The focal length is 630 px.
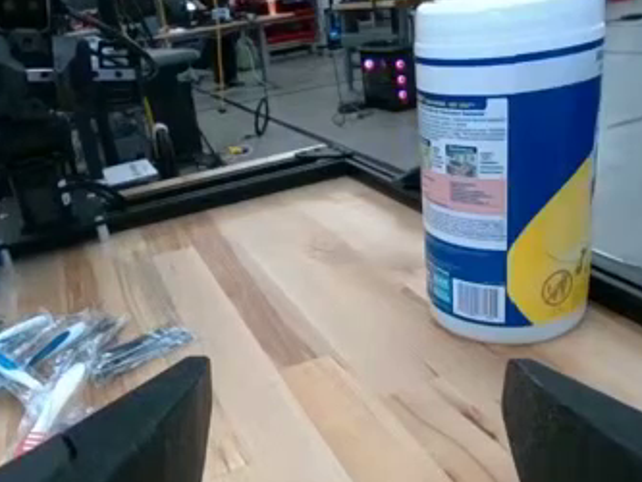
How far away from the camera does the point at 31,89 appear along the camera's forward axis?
20.25 inches

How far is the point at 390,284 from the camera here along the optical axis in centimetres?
51.3

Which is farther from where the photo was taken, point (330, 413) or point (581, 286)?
point (581, 286)

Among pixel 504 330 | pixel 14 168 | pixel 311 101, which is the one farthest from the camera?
pixel 311 101

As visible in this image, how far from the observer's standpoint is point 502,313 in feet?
1.316

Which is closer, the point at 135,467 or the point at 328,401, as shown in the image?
the point at 135,467

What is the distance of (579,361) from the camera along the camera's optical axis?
38.7cm

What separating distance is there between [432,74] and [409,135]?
390.4cm

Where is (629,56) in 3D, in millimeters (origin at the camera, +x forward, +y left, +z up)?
(5579, -2666, 1587)

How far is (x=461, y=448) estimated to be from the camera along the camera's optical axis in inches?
12.91

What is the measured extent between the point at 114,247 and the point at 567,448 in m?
0.641

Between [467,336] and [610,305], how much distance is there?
10.8 cm

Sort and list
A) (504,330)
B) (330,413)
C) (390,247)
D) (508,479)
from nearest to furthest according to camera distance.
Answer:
(508,479) → (330,413) → (504,330) → (390,247)

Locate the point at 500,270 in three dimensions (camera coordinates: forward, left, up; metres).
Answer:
(0.391, -0.111, -0.019)

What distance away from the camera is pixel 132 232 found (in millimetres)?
704

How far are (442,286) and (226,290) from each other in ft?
0.661

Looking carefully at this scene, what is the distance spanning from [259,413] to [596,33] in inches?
11.41

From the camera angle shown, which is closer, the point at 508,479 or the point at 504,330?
the point at 508,479

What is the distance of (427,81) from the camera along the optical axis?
381 millimetres

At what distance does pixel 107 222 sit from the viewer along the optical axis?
0.713m

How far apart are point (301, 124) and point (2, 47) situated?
4.545 m

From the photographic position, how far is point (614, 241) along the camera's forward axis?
2.529 m

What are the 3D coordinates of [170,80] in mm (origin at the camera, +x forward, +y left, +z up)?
(1176, 282, 300)
